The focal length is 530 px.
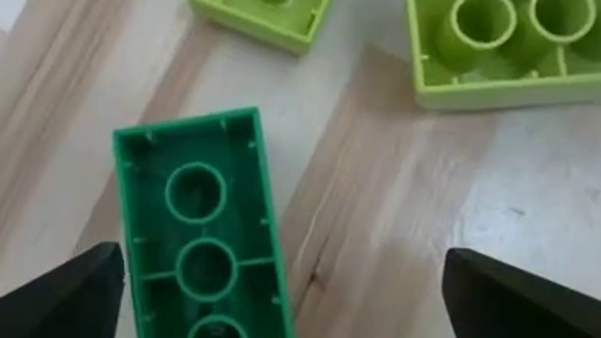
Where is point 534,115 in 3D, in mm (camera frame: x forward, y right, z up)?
(139, 57, 13)

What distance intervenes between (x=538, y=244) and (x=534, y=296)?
5.3cm

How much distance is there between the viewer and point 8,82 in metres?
0.13

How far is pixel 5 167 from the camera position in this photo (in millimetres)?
131

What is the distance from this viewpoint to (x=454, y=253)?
4.27 inches

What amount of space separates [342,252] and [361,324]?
0.02m

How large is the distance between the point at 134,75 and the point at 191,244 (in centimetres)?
5.4

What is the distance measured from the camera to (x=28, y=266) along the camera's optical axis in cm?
12.8

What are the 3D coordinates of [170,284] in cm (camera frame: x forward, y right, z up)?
(11.1, -2.8, -2.5)

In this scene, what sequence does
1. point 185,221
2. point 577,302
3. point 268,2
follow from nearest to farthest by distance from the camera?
point 577,302
point 185,221
point 268,2

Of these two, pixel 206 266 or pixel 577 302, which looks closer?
pixel 577 302

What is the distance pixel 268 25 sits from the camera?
124 mm

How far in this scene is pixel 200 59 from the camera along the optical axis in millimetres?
137

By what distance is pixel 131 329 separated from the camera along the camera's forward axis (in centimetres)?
12.7

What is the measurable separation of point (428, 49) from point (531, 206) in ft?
0.15

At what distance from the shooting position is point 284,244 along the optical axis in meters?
0.13

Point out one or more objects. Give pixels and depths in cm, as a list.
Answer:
- dark green brick (208, 273): 11.1 cm

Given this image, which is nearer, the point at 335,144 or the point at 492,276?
the point at 492,276
